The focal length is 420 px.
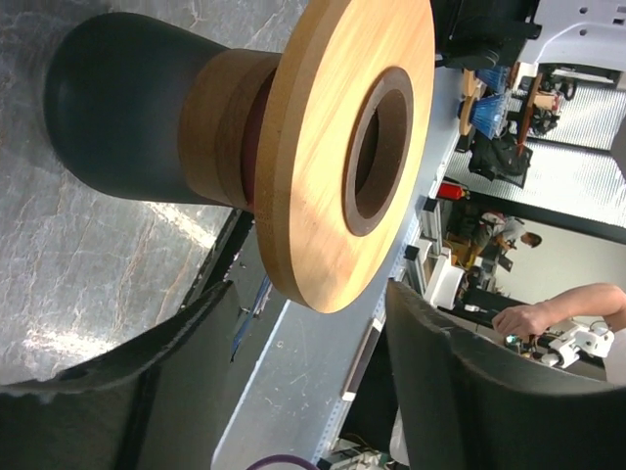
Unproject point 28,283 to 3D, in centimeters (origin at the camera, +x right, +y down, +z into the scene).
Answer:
(-13.6, 2.3, 20.1)

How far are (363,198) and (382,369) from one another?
0.893 m

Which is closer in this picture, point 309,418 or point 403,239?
point 309,418

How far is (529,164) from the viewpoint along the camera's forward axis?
394.2 centimetres

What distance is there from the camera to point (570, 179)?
3848 millimetres

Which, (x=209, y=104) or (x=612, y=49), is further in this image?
(x=612, y=49)

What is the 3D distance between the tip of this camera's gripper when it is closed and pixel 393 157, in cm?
6.5

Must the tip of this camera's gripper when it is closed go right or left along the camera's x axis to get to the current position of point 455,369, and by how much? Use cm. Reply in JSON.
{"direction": "right", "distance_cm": 2.7}

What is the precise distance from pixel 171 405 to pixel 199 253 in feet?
0.764

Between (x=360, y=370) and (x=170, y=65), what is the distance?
0.693 m

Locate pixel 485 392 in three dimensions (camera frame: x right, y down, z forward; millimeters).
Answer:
(25, 23, 62)

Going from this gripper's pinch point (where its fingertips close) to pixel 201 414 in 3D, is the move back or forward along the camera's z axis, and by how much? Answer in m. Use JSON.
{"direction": "back", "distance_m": 0.048}

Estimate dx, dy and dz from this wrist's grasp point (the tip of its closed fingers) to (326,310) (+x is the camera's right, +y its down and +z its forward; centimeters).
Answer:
(0.6, 0.8, 0.1)

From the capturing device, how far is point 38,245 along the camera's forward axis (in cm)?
20.1

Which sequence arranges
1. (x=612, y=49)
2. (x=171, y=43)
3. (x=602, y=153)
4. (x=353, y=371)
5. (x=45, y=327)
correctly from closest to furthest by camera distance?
(x=171, y=43)
(x=45, y=327)
(x=612, y=49)
(x=353, y=371)
(x=602, y=153)

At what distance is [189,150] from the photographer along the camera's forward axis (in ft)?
0.517

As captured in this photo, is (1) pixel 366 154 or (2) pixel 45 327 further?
(2) pixel 45 327

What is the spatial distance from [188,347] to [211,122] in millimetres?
88

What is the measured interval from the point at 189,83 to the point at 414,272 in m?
0.784

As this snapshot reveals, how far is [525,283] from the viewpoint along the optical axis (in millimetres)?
4243

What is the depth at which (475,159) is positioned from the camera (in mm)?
3990

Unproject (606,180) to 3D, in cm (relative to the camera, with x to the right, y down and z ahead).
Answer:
(264.0, -48.9, 375.2)

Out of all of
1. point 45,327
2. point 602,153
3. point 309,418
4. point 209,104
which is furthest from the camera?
point 602,153

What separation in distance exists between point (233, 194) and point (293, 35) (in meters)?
0.068

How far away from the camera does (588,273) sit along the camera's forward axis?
12.873 ft

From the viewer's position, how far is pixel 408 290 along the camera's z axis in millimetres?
130

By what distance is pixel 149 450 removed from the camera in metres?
0.069
